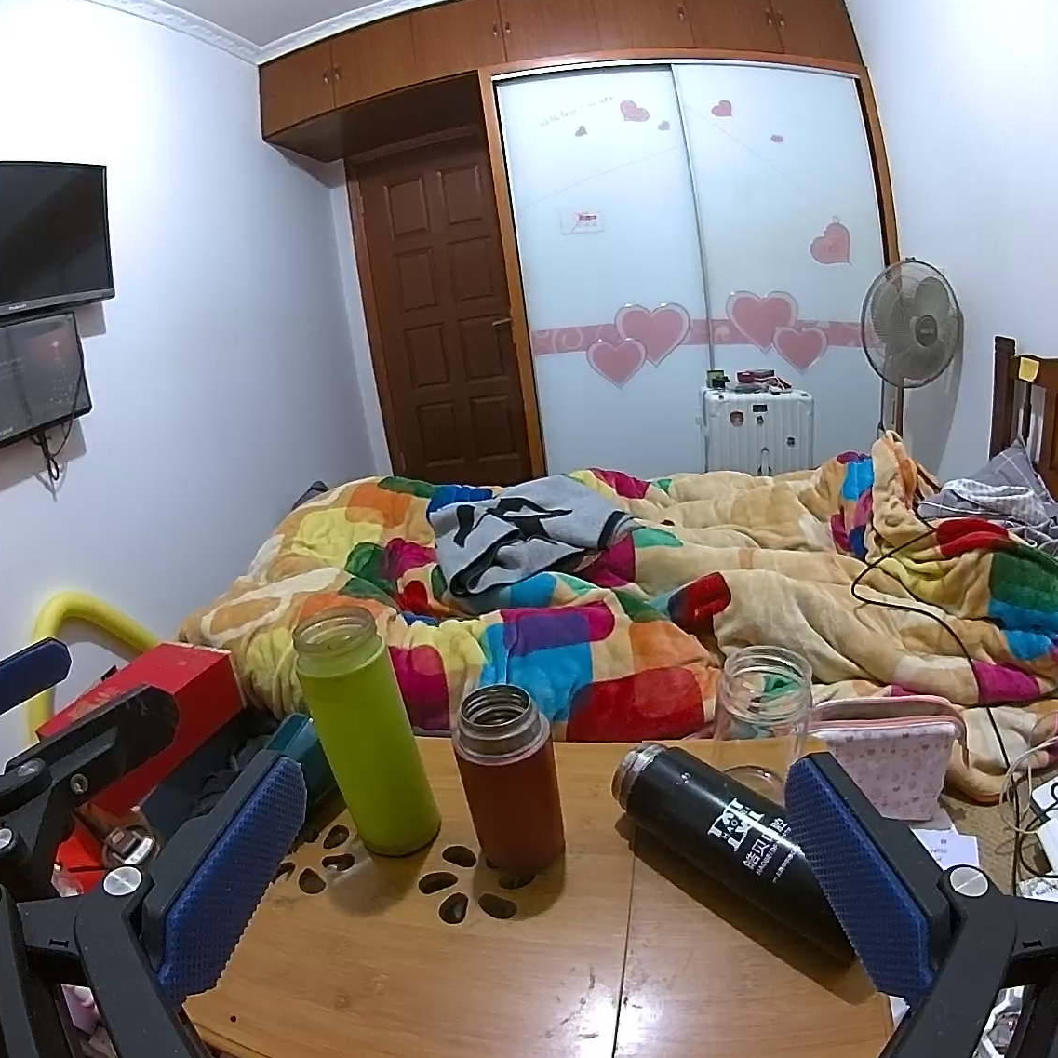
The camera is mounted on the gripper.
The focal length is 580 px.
**Can you tell me which is farther away, the round wooden table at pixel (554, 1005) or the tall green cup at pixel (365, 730)?
Options: the round wooden table | the tall green cup**
the tall green cup

**need width of the shorter red-brown cup at pixel (509, 786)
Options: 11.5 centimeters | 2.9 centimeters | 23.0 centimeters | 5.8 centimeters**
5.8 centimeters

**what's the real distance the black cup at pixel (740, 842) to the tall green cup at pixel (365, 730)
Options: 23.7 centimeters | 14.3 centimeters | 8.7 centimeters | 5.3 centimeters**
23.7 centimeters

**distance the shorter red-brown cup at pixel (509, 786) and the round wooden table
Options: 13.6 centimeters | 24.3 centimeters | 43.4 centimeters**
13.6 centimeters

